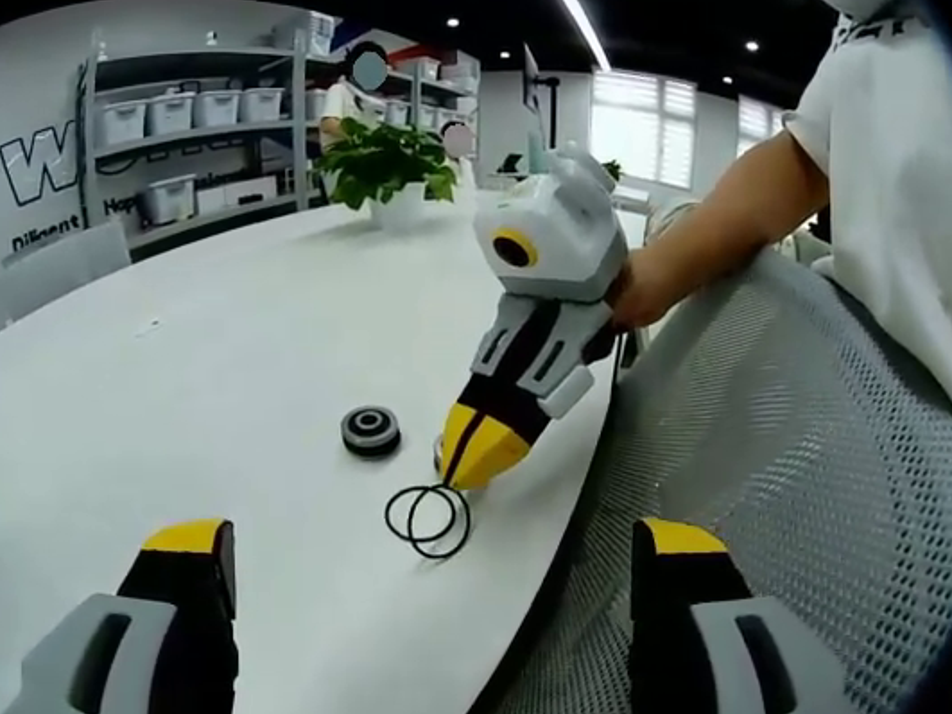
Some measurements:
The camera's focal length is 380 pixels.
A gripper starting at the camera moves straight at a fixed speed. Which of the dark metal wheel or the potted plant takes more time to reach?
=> The potted plant.
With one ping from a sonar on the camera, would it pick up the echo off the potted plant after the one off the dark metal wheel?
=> Yes.
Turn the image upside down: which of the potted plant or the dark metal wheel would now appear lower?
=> The potted plant.
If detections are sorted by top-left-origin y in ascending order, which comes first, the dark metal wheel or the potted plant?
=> The potted plant.
